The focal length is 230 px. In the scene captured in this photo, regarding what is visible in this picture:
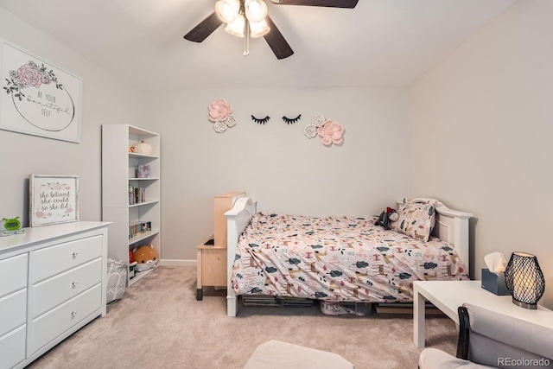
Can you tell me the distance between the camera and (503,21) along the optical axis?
64.9 inches

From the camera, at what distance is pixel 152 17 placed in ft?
5.62

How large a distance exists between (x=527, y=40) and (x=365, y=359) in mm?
2294

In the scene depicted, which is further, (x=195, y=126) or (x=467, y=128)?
(x=195, y=126)

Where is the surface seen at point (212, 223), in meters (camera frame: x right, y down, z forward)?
(-0.86, 0.52, 3.12)

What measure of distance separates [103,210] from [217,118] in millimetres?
1685

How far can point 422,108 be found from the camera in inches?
106

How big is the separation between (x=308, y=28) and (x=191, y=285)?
2.69 m

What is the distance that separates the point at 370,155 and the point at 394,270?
1654 millimetres

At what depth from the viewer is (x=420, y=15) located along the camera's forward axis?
1685 millimetres

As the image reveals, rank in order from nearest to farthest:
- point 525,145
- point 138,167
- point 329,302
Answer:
1. point 525,145
2. point 329,302
3. point 138,167

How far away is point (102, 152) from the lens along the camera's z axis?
2.46m

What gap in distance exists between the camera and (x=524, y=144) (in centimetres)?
151

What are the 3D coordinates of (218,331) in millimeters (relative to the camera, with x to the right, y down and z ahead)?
(-437, 1101, 1733)

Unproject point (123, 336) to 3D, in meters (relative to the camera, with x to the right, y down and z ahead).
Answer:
(-1.10, 1.10, 1.67)

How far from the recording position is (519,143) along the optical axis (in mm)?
1550

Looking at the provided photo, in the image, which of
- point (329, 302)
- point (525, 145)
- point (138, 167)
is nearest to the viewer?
point (525, 145)

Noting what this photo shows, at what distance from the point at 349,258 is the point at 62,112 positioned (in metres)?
2.75

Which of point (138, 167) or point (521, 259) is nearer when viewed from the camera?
point (521, 259)

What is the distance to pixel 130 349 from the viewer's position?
154 cm

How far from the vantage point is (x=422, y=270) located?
71.2 inches

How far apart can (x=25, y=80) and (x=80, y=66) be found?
1.90 feet

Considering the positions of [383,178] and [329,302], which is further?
[383,178]
